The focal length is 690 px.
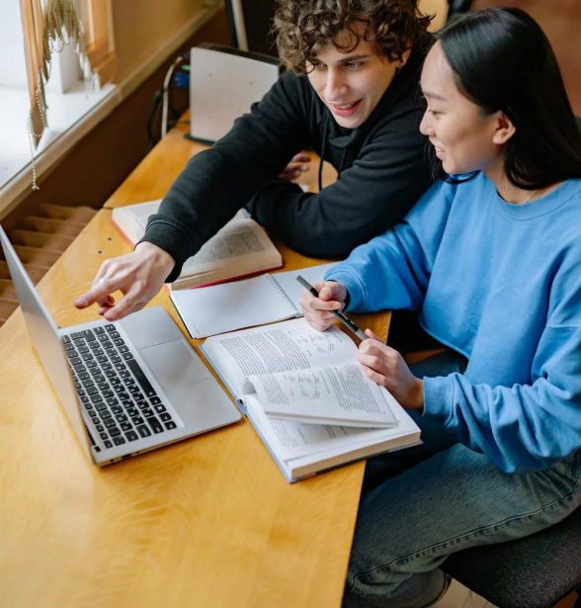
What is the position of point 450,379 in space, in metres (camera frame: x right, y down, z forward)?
(0.24, 0.11, 1.02)

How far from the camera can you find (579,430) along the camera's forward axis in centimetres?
96

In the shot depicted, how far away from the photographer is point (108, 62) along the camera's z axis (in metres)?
1.79

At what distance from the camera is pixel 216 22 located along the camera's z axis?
2.77 m

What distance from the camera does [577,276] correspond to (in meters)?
0.97

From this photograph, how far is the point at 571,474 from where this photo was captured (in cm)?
107

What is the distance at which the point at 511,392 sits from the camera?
993 millimetres

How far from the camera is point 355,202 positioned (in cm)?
130

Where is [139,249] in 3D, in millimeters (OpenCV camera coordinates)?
(-253, -91, 1158)

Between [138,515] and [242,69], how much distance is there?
117cm

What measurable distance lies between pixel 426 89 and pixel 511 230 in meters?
0.26

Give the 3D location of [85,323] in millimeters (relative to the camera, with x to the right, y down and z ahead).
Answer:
(-330, 32, 1109)

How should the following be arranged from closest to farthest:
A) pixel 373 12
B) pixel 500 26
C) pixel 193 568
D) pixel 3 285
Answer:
pixel 193 568 < pixel 500 26 < pixel 373 12 < pixel 3 285

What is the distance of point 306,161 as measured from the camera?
5.48 feet

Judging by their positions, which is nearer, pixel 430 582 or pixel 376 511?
pixel 376 511

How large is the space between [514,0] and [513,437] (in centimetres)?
231

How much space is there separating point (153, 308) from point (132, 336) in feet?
0.30

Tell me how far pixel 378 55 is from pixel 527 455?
702mm

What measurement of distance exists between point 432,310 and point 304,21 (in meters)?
0.55

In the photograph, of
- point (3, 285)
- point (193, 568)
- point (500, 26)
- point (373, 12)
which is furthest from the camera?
point (3, 285)

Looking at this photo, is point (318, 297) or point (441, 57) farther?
point (318, 297)

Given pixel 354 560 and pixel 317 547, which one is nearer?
pixel 317 547

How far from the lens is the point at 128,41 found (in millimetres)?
1971
